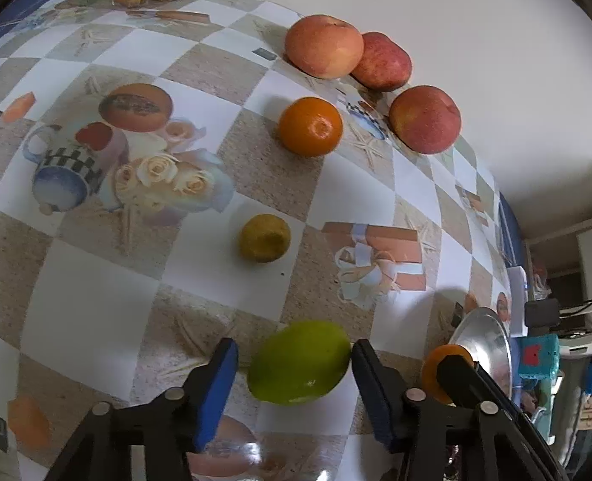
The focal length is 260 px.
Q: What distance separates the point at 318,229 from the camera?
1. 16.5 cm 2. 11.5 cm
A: 1. 16.5 cm
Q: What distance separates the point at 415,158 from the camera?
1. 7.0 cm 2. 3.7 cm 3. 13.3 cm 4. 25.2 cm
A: 4. 25.2 cm
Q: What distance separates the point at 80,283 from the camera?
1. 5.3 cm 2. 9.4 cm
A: 2. 9.4 cm
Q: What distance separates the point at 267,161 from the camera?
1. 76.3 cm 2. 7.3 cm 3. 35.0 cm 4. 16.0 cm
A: 4. 16.0 cm
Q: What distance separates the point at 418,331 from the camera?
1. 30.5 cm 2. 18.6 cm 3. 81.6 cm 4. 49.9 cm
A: 2. 18.6 cm
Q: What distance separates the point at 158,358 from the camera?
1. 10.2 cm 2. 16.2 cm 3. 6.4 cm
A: 1. 10.2 cm
